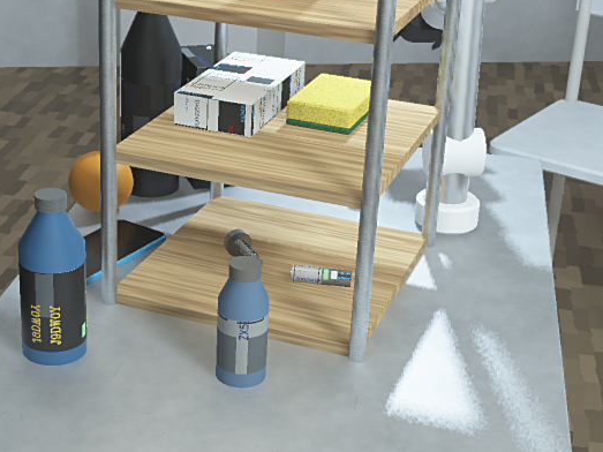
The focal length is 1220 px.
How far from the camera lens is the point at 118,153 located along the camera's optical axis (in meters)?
1.216

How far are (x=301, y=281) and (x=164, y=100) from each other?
1.073ft

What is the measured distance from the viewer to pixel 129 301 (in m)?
1.280

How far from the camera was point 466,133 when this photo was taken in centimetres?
146.2

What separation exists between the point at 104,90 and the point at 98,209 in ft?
1.040

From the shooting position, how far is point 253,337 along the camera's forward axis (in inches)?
44.51

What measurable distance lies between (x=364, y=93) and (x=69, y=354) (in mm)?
434

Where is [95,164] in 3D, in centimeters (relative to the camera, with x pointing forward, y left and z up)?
(146.1, 25.0, 7.5)

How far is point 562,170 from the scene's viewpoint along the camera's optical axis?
8.289ft

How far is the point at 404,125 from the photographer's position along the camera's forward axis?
52.57 inches

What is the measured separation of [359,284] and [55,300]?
28.9 cm

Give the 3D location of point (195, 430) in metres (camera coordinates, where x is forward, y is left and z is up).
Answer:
(1.081, 0.094, -0.182)

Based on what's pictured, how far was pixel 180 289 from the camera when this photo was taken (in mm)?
1297

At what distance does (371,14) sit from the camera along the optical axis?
1.130 m

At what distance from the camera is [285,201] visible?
1.563m

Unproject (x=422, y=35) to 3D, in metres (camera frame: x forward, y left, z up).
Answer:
(1.576, -0.156, 0.246)

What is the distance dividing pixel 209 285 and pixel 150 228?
16.7 centimetres
